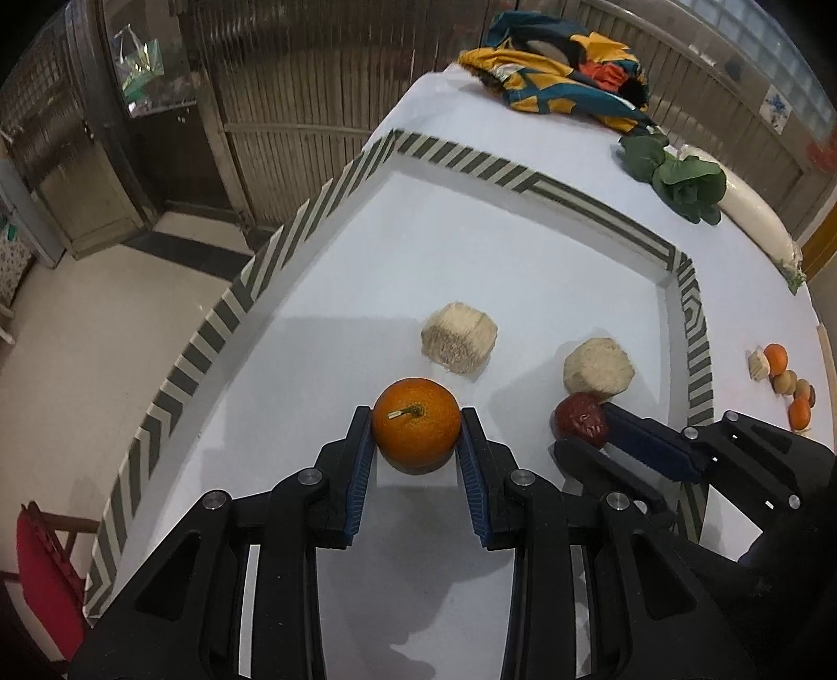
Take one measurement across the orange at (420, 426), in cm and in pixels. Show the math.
Physical size: about 3.1 cm
Edges: (371, 426), (461, 426)
Size in the image = 461 - 371 = 90 px
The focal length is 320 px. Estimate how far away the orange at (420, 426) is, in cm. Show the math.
Depth = focal length * physical size / size in the image = 320 * 3.1 / 90 = 11.0 cm
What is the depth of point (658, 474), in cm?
11.6
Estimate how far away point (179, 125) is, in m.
0.773
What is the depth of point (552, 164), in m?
0.244
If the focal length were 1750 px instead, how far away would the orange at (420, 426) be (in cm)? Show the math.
Depth = focal length * physical size / size in the image = 1750 * 3.1 / 90 = 60.3 cm
